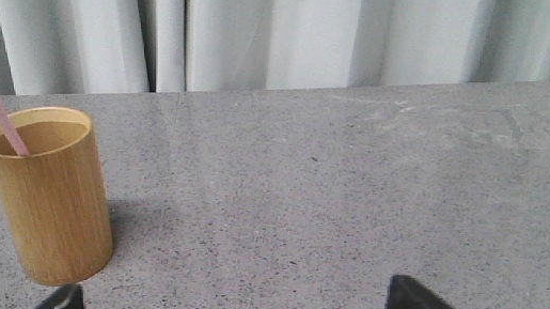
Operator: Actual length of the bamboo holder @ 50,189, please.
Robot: About 147 mm.
